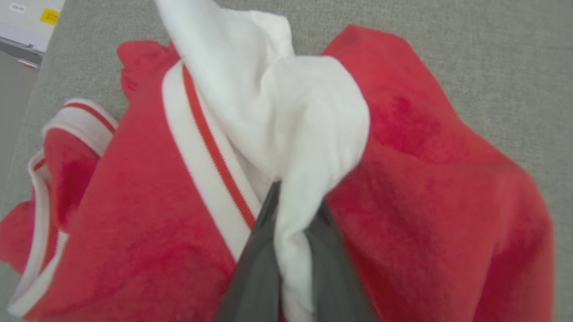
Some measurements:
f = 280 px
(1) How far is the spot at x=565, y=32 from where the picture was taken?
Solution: 14.3 cm
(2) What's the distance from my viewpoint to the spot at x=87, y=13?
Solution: 17.8 cm
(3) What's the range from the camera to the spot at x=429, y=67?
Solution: 14.1 cm
